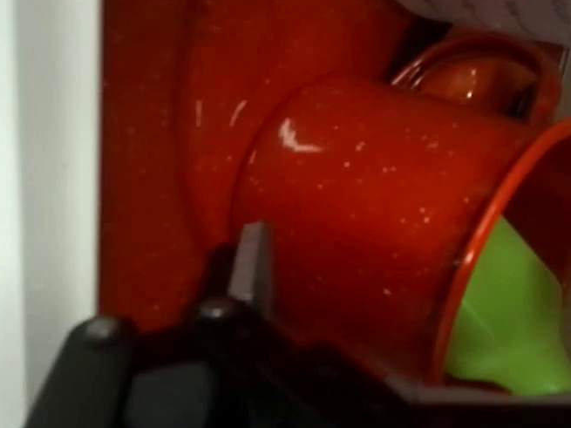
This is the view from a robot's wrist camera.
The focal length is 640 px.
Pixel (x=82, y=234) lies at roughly 0.124 m from the camera.
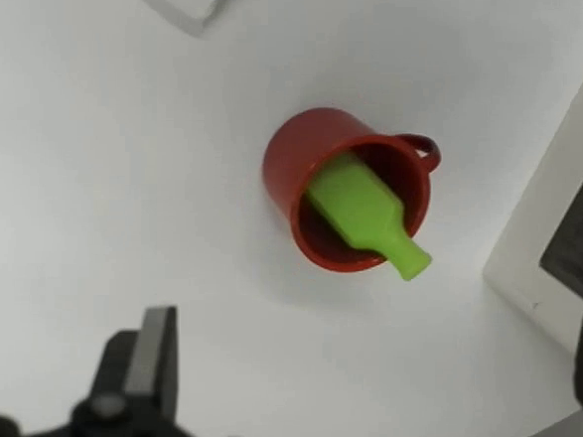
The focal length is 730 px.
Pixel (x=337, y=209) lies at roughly 0.457 m from the camera.
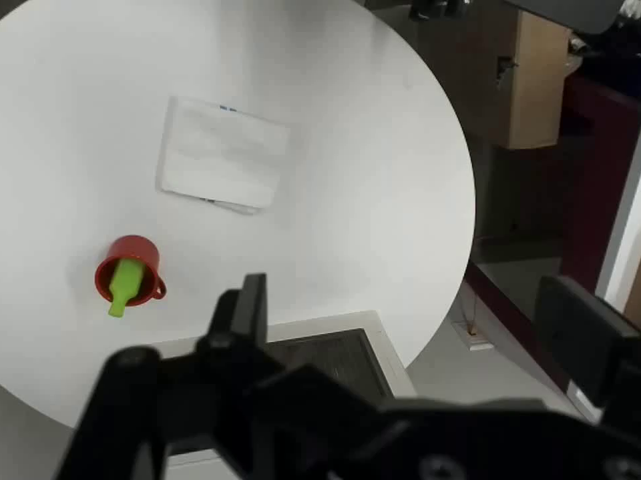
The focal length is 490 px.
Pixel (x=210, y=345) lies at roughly 0.114 m from the camera.
